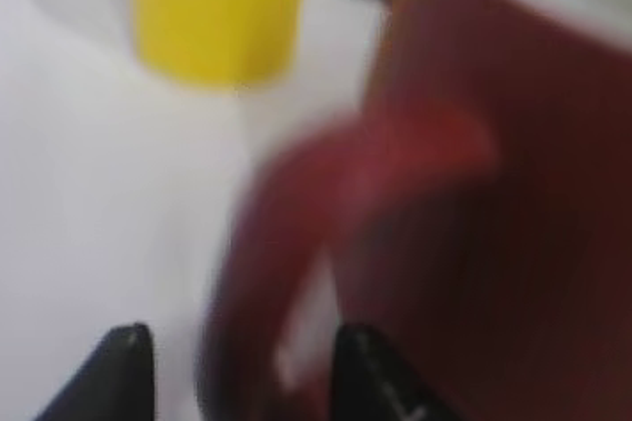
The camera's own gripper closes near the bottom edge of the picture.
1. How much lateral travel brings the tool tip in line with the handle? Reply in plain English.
1.9 centimeters to the right, approximately.
